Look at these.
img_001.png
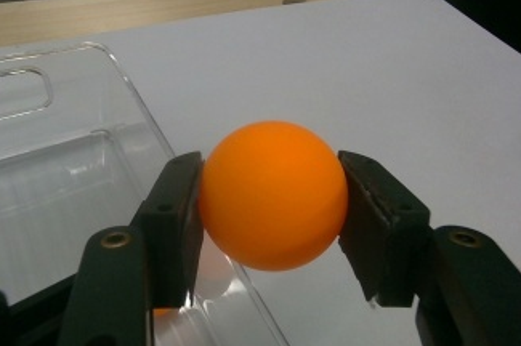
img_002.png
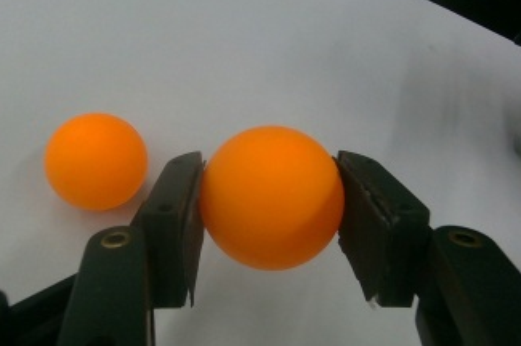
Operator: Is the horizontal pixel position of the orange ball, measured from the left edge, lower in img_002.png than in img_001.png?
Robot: yes
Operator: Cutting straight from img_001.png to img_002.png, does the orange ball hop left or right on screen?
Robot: left
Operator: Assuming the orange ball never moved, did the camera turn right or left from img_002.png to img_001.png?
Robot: left
